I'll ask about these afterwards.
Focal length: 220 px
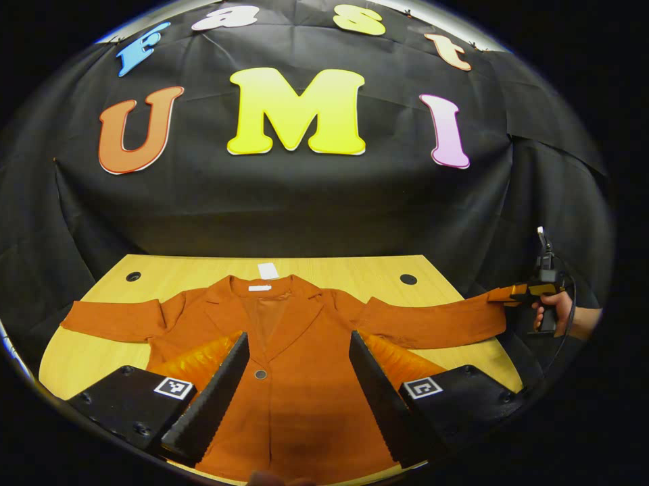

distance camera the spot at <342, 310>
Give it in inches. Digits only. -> 17.7
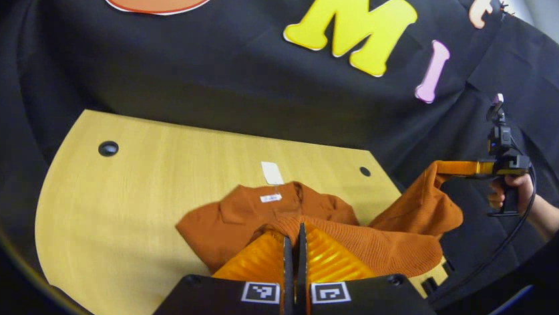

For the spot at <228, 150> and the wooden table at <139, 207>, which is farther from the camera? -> spot at <228, 150>
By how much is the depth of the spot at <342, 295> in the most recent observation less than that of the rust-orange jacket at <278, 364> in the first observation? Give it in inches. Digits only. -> 9.5
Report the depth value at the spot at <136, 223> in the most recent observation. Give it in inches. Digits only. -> 13.4
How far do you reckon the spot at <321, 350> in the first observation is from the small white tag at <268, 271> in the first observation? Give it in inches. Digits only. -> 12.7
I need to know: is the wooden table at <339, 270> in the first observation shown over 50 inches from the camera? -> No
